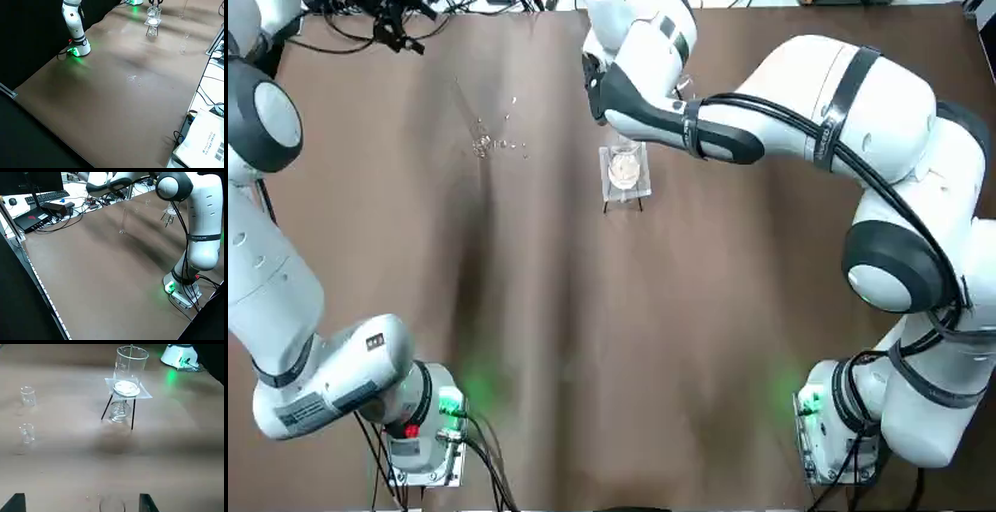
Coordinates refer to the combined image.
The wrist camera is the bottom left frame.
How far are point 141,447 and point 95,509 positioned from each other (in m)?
0.261

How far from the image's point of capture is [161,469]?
1.922ft

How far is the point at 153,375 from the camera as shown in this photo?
1.056 meters

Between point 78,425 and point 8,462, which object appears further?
point 78,425

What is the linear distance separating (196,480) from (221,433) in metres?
0.285

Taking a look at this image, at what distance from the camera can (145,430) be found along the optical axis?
0.705 meters

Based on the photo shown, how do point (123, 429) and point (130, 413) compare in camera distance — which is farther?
point (130, 413)

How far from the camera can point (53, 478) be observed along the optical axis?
0.499 meters

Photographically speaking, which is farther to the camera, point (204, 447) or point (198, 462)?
point (204, 447)

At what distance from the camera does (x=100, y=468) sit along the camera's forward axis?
0.549 metres

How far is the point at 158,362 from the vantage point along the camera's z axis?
1189 millimetres

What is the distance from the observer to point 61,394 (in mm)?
794

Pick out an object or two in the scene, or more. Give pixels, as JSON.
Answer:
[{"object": "wide beaker", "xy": [131, 362]}]

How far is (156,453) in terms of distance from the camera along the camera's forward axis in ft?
2.068

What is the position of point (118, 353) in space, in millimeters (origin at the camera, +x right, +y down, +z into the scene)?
(18, -211, 560)

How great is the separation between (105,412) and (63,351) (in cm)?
60.4

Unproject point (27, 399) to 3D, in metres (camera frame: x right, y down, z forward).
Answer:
(-0.310, -0.104, 0.689)

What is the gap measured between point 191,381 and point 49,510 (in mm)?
944
